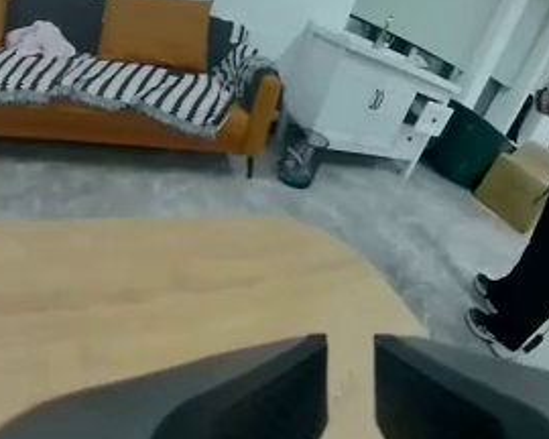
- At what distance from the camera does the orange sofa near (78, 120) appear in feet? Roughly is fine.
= 4
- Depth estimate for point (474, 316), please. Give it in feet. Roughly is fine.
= 4
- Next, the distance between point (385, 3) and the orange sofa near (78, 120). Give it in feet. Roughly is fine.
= 7
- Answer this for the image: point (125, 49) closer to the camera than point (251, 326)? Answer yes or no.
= No.
